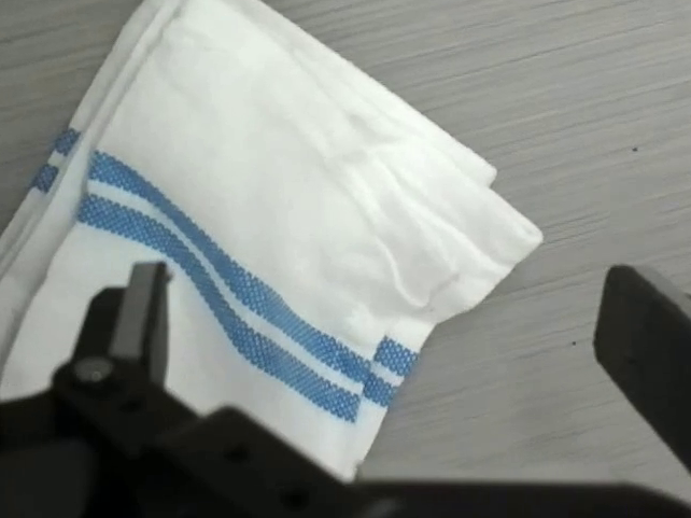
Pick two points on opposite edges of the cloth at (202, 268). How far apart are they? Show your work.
Actual size: about 14.6 cm
Edges: (47, 162), (391, 398)
Apparent size = sqrt((391 - 47)^2 + (398 - 162)^2) = 417 px
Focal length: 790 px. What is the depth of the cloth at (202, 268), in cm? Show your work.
Distance = focal length * actual size / apparent size = 790 * 14.6 / 417 = 27.7 cm
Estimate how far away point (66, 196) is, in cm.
26.0
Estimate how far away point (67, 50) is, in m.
0.256
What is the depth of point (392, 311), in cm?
27.2
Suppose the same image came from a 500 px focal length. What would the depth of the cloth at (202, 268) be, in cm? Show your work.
Distance = focal length * actual size / apparent size = 500 * 14.6 / 417 = 17.5 cm
